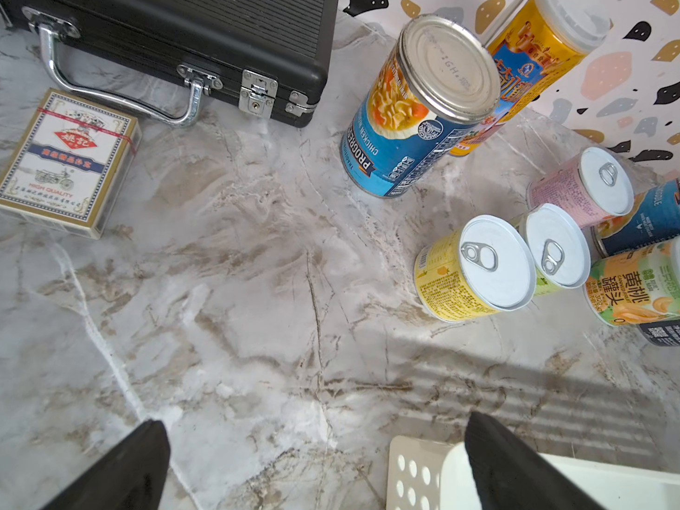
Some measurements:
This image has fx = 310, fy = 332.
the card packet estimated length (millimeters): 90
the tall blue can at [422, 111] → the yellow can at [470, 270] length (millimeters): 115
